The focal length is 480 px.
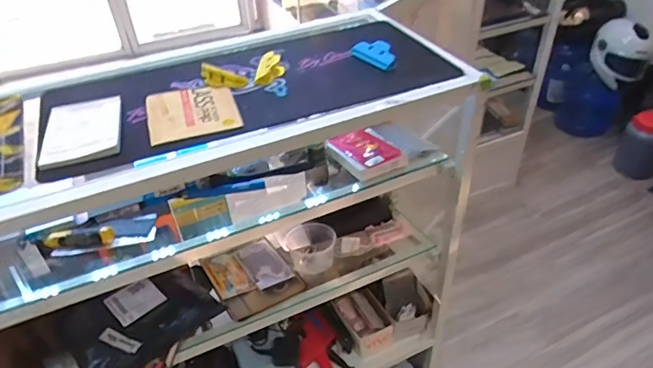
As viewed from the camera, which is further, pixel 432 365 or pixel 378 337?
pixel 432 365

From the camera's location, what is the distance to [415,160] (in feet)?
3.421

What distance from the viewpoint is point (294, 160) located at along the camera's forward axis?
101.5cm

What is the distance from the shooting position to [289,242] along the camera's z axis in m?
1.187

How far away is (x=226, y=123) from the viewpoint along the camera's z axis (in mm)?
746

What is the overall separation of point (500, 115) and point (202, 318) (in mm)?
1633

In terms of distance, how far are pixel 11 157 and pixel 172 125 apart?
22.6 cm

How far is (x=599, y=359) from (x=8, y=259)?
5.306 ft

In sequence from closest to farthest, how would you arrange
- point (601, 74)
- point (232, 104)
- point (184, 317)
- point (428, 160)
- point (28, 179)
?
point (28, 179)
point (232, 104)
point (184, 317)
point (428, 160)
point (601, 74)

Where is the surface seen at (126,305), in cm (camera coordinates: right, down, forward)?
(-38.0, 23.1, 92.0)

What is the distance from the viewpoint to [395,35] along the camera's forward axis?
3.528 ft

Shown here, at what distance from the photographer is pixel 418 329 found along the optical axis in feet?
4.054

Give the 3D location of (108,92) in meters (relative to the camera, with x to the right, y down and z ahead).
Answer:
(-0.379, -0.159, 0.842)

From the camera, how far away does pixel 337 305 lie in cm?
125.6

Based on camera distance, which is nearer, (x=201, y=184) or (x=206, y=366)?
(x=201, y=184)

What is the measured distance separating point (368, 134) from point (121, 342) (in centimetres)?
63.7

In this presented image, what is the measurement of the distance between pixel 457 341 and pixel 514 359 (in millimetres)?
189

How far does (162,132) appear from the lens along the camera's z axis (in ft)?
2.431

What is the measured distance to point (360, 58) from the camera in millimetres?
911

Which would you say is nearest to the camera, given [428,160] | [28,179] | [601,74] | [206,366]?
[28,179]

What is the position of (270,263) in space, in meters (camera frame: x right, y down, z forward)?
(-0.130, 0.185, 1.130)

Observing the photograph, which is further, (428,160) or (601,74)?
(601,74)

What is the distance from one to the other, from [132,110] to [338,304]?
724 millimetres
